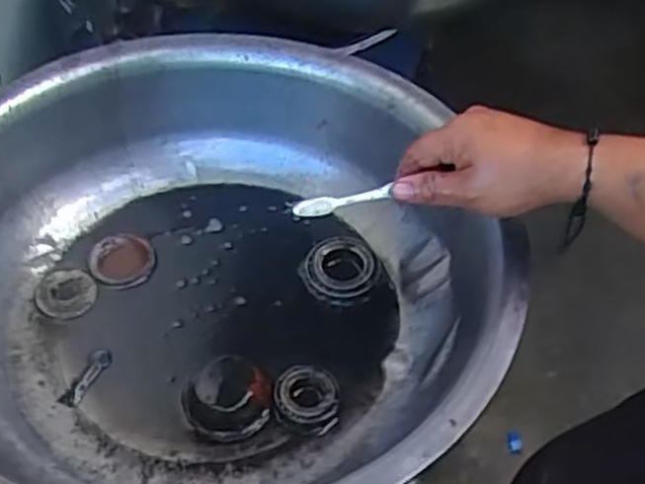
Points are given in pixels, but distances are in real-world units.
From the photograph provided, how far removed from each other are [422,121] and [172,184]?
266mm

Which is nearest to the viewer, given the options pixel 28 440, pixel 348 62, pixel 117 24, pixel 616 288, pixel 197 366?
pixel 28 440

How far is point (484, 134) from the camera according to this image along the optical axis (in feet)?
1.65

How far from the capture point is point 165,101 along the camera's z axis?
0.73 m

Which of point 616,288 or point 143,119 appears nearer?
point 143,119

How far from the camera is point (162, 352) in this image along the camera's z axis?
64.0cm

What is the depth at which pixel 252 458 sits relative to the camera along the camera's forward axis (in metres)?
0.58

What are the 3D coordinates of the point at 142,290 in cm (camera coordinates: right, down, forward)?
(-16.9, 4.6, 67.6)

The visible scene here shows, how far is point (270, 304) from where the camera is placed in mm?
681

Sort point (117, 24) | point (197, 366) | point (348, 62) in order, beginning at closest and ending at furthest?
point (197, 366) → point (348, 62) → point (117, 24)

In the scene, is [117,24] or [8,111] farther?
[117,24]

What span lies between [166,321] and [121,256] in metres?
0.09

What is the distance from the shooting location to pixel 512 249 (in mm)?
547

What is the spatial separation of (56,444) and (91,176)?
275 millimetres

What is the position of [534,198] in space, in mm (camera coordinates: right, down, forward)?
(141, -29, 496)

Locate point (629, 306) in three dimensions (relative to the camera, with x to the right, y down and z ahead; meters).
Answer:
(0.675, 0.142, 1.651)

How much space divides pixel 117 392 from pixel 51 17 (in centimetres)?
60.0

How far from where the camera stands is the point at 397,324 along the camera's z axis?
67.7cm

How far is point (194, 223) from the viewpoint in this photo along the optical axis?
73.1 centimetres

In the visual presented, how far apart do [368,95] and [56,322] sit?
35.8cm

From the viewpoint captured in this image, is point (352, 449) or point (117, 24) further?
point (117, 24)

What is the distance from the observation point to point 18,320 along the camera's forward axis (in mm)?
649

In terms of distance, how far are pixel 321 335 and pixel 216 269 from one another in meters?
0.12
